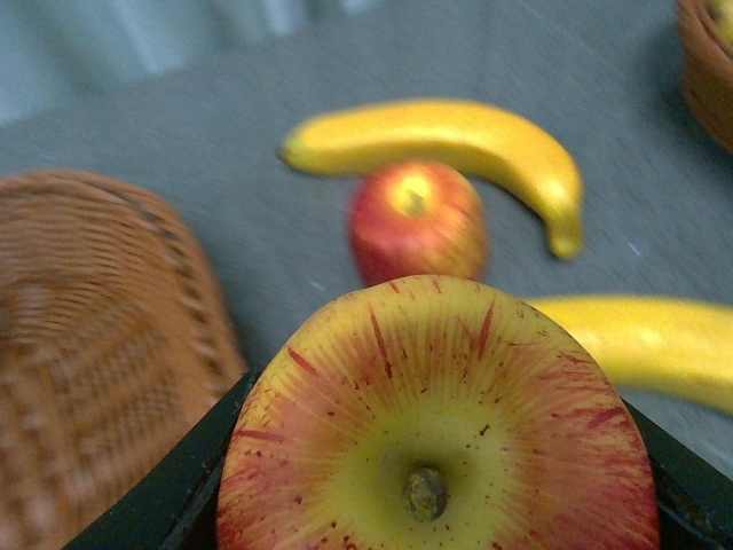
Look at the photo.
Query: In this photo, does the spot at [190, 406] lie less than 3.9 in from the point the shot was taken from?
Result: nope
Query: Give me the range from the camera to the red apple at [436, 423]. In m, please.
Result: 0.066 m
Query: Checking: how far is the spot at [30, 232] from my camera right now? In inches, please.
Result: 9.4 in
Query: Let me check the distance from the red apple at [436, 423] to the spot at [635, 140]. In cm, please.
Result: 30.0 cm
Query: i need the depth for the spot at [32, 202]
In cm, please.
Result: 22.9 cm
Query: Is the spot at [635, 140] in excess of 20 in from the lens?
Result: nope
